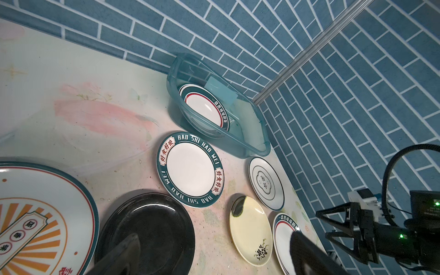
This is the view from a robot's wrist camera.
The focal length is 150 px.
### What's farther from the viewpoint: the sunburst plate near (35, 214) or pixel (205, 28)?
pixel (205, 28)

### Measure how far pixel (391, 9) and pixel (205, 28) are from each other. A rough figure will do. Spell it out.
sixty-two centimetres

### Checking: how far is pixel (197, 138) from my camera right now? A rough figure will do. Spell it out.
forty-two centimetres

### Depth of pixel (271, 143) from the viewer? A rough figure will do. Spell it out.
eighty-three centimetres

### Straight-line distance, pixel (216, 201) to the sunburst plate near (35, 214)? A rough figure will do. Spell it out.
thirty centimetres

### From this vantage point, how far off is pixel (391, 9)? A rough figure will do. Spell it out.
fifty-one centimetres

